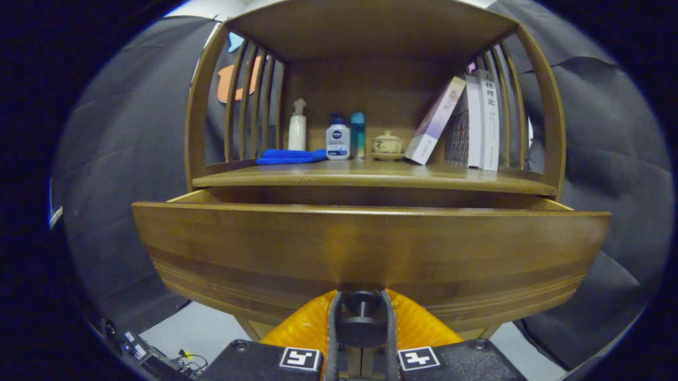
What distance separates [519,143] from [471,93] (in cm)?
15.6

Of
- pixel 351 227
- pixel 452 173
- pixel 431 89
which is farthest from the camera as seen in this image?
pixel 431 89

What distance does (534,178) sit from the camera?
21.7 cm

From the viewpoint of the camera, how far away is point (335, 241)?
130 mm

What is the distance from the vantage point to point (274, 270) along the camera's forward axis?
0.144 meters

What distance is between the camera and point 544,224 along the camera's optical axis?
0.100m

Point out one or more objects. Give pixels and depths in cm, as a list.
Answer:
- dark round drawer knob (360, 325): 9.2 cm

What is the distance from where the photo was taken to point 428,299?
127 millimetres

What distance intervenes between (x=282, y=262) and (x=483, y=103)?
46.3cm

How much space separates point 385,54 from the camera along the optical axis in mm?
465

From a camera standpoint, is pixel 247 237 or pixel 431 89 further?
pixel 431 89

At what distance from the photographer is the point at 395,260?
0.411 ft

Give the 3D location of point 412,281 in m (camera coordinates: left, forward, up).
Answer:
(-0.050, 0.127, -0.072)

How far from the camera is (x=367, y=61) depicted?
0.494 m

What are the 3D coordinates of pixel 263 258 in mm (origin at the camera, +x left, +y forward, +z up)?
(59, 144, -56)

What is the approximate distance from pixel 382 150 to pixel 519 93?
0.349m

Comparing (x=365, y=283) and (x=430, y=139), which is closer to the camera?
(x=365, y=283)

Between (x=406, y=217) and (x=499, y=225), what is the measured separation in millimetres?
67
